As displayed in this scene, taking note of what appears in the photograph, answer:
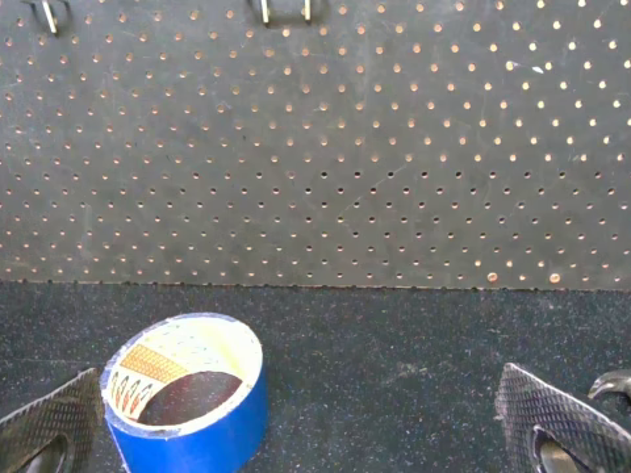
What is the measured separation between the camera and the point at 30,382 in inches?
11.54

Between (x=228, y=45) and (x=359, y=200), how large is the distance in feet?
0.50

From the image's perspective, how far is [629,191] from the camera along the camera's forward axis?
13.25 inches

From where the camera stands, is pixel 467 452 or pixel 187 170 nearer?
pixel 467 452

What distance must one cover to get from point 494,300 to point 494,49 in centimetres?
19.6

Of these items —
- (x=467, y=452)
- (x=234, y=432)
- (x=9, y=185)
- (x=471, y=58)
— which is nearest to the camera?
(x=234, y=432)

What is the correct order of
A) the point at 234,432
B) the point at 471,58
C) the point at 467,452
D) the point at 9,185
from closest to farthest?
the point at 234,432 → the point at 467,452 → the point at 471,58 → the point at 9,185

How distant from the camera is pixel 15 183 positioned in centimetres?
35.9

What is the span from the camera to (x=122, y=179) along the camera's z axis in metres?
0.35

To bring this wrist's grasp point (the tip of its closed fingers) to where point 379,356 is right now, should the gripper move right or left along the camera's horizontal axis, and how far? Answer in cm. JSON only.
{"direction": "right", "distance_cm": 4.9}

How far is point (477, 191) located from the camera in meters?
0.34

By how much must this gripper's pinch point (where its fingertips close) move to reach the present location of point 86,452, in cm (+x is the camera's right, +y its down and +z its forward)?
(-4.5, 1.4, -1.1)

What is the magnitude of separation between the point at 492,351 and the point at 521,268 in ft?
0.29

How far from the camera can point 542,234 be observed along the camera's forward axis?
13.94 inches

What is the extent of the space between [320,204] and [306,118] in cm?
6.9

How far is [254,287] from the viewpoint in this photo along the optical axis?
389 millimetres

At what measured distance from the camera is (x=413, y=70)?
306 millimetres

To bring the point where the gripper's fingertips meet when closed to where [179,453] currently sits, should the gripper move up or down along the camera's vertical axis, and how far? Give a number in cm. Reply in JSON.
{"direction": "down", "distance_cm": 8.0}

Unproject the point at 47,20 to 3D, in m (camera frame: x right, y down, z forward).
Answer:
(-0.193, -0.156, 0.303)

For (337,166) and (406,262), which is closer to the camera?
(337,166)

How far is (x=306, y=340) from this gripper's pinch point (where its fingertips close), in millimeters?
233

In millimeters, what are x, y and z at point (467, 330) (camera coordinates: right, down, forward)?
(117, 73, 336)

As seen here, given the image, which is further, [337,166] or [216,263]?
[216,263]

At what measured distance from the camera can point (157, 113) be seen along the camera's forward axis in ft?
1.07

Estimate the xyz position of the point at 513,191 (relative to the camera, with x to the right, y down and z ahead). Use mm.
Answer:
(154, -35, 340)

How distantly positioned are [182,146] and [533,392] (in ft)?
1.02

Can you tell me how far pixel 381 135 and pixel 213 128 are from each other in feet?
0.42
